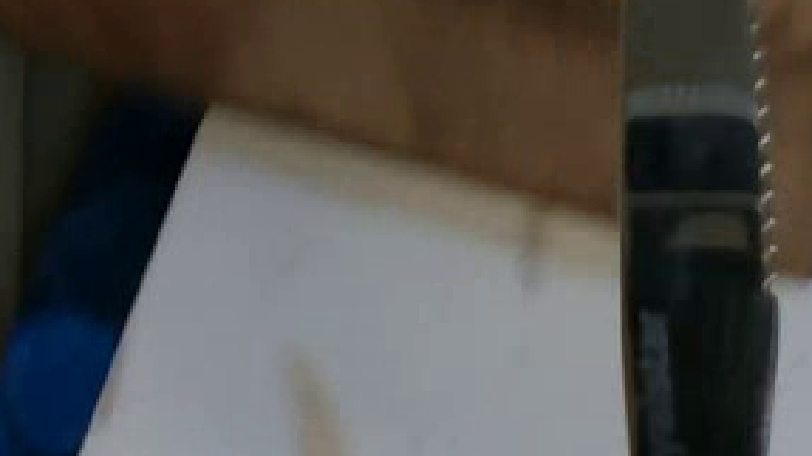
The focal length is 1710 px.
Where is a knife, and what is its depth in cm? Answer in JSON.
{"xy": [697, 123], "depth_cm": 16.2}
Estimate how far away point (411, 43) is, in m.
0.390
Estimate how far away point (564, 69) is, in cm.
37.4
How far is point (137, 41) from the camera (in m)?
0.452
